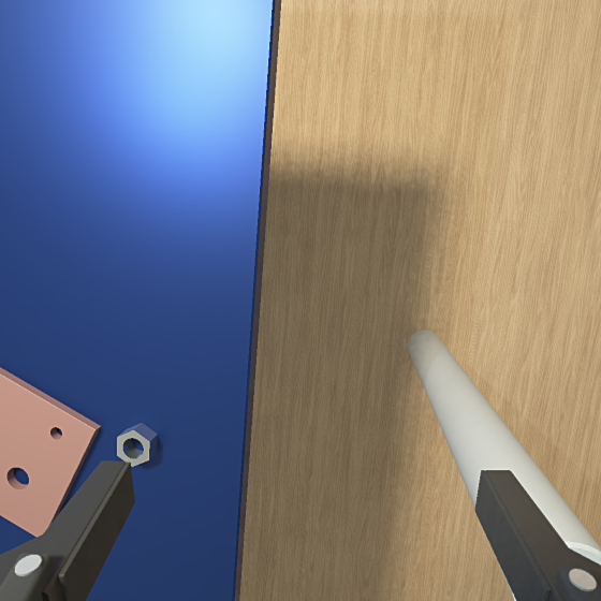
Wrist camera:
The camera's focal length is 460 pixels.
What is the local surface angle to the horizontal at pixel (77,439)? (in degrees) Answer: 0
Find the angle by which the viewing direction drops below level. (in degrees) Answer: 79
